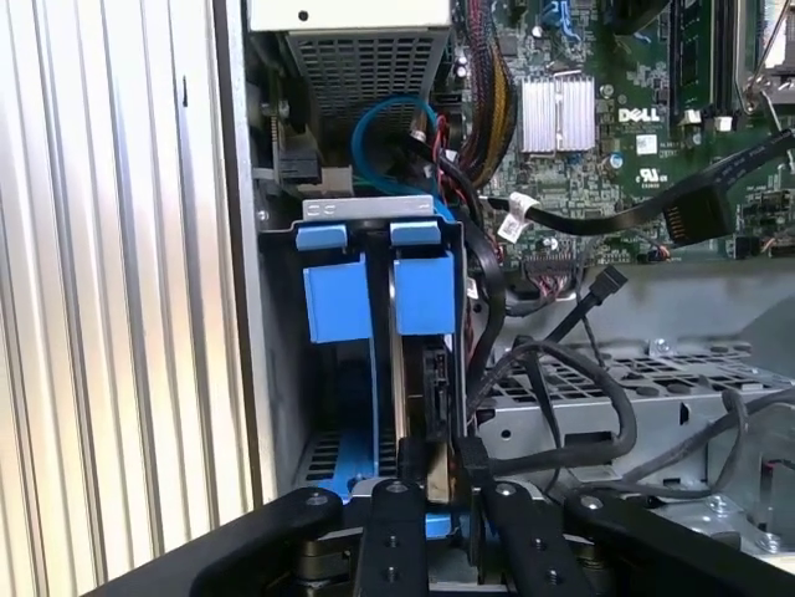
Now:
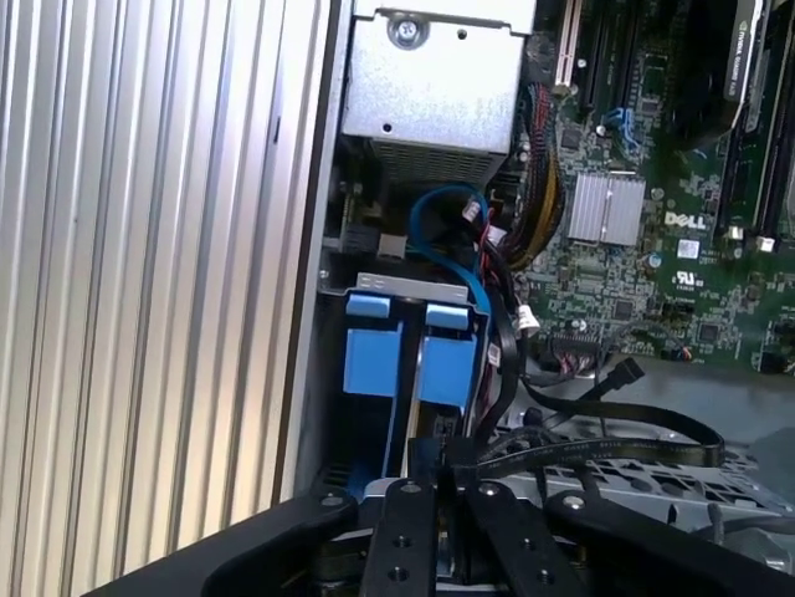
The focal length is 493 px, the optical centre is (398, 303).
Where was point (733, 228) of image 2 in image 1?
[689, 111]
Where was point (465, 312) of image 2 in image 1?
[434, 224]
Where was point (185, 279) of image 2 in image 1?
[114, 275]
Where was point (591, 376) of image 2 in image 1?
[572, 296]
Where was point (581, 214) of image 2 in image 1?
[533, 125]
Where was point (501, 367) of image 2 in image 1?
[484, 293]
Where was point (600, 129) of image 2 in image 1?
[537, 31]
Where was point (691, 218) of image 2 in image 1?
[644, 111]
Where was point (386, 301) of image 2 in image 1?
[342, 227]
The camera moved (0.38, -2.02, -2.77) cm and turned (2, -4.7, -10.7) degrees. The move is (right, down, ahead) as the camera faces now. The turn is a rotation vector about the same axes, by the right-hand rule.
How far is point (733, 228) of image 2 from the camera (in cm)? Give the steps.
Match in image 1: (689, 111)
Lens distortion: small
Without the rotation = (689, 111) rotated by (-2, 4.7, 10.7) degrees = (774, 184)
Shift in y = 184 − 228 = -44 px
Pixels from centre = 184 − 303 = -119 px
Depth = (focal length × move down − pixels from centre × move ahead) / shift = (493 × (-2.02) − (-119) × (-2.77)) / (-44) = (-995.86 − 329.63) / (-44) = -1325.49 / (-44) = 30.1 cm
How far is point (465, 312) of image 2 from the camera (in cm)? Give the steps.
Match in image 1: (434, 224)
Lens distortion: small
Without the rotation = (434, 224) rotated by (-2, 4.7, 10.7) degrees = (487, 253)
Shift in y = 253 − 312 = -59 px
Pixels from centre = 253 − 303 = -50 px
Depth = (focal length × move down − pixels from centre × move ahead) / shift = (493 × (-2.02) − (-50) × (-2.77)) / (-59) = (-995.86 − 138.5) / (-59) = -1134.36 / (-59) = 19.2 cm
